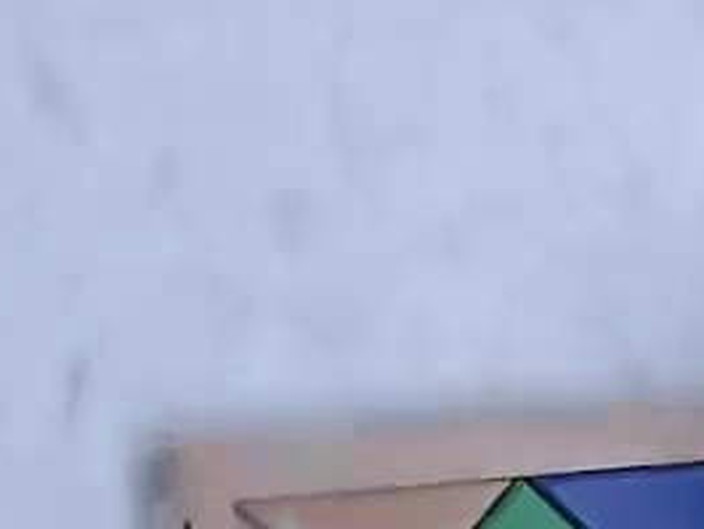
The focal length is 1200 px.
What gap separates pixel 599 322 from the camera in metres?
0.222

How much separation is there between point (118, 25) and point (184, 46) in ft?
0.038

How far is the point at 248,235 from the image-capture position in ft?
0.673

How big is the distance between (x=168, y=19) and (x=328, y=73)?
0.094 feet

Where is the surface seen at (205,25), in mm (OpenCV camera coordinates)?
(-25, -40, 205)

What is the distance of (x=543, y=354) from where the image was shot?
0.717ft

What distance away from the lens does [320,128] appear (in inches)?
8.25

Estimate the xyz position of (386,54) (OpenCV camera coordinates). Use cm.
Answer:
(0.6, -3.6, 21.3)

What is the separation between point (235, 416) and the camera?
203mm

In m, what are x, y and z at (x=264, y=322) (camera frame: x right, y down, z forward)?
(-0.015, 0.010, 0.205)

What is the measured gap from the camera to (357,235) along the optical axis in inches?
8.28

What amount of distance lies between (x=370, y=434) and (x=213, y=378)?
0.029 m

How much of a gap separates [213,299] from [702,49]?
10.2 cm

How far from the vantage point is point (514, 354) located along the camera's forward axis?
0.217 metres

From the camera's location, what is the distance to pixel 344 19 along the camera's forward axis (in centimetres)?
21.2

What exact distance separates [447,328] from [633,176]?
4.5 centimetres

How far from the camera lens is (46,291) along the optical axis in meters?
0.195
